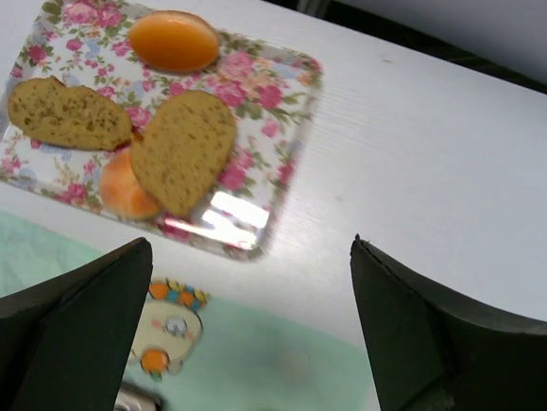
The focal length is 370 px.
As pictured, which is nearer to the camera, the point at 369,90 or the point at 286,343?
the point at 286,343

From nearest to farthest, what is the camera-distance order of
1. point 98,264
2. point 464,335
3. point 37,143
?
point 464,335 < point 98,264 < point 37,143

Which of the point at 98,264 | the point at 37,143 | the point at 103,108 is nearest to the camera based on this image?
the point at 98,264

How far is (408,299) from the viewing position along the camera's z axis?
9.2 cm

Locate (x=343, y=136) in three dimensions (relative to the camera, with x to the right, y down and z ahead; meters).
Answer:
(0.070, -0.069, 0.373)

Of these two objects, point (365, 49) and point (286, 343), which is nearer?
point (286, 343)

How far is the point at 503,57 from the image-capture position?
0.382 m

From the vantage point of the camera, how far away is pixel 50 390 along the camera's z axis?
0.079 meters

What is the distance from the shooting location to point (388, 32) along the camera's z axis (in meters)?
0.404

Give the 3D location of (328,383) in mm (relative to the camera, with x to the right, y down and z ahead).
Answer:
(49, 161, 334)

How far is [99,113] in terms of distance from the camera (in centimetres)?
33.3

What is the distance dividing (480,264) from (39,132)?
1.434 feet

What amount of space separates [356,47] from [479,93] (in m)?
0.135

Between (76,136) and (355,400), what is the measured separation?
35.5cm

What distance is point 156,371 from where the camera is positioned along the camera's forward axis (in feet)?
1.083

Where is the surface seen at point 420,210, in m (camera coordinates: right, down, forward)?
(0.144, 0.005, 0.363)

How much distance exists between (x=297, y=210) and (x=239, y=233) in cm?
6.0

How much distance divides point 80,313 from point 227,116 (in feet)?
0.904

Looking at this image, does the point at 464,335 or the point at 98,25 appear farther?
the point at 98,25

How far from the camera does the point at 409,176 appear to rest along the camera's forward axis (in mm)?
368

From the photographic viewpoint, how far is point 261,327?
34.0cm

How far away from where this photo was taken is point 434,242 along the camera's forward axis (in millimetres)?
358

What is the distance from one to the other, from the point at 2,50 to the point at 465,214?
50.1 centimetres
